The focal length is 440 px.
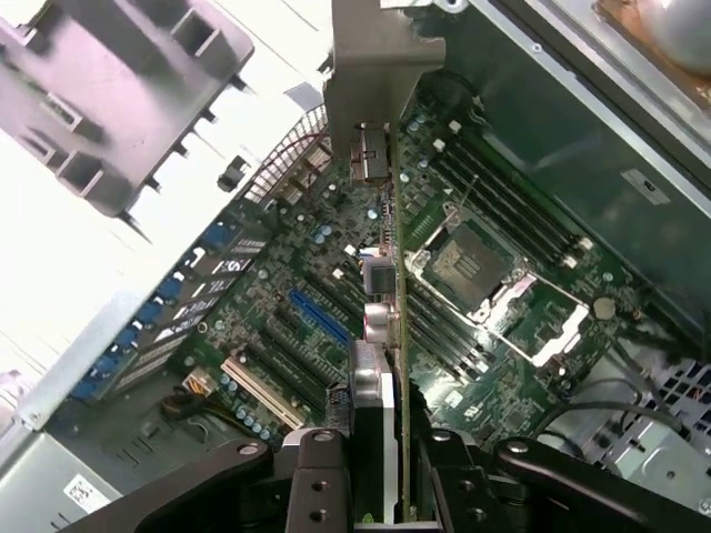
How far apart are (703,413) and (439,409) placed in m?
0.204

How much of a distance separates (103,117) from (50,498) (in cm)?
31.0

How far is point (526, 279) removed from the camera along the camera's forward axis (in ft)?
1.219

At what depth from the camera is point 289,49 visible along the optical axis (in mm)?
392

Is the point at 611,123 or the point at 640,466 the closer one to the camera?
the point at 611,123

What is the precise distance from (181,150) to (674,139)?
369 mm

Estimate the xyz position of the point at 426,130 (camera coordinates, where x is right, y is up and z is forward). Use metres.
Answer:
(0.061, 0.121, 0.375)

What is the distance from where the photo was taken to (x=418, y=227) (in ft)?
1.237

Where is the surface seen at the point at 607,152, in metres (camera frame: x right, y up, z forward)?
(0.148, 0.070, 0.254)

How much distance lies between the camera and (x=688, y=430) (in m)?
0.326

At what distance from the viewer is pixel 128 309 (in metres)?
0.230

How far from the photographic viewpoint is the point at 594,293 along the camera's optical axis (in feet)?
1.243

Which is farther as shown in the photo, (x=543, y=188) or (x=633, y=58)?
(x=633, y=58)

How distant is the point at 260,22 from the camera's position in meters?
0.392

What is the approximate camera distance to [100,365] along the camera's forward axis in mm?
260

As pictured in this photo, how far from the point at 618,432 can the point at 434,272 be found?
8.41 inches
